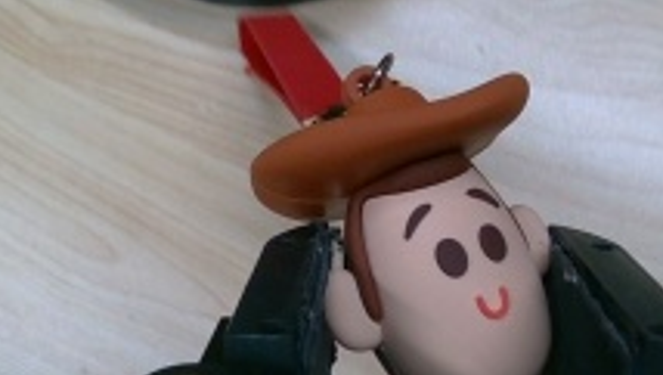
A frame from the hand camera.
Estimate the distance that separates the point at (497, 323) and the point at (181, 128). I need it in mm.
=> Just about 180 mm.
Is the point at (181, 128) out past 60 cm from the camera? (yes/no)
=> no
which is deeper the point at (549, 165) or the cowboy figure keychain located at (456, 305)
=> Probably the point at (549, 165).
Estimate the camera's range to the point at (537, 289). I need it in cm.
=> Close to 9.2 cm.
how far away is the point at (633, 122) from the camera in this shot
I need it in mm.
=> 233 mm from the camera.
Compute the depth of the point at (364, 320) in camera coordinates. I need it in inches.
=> It's about 3.6 in away.
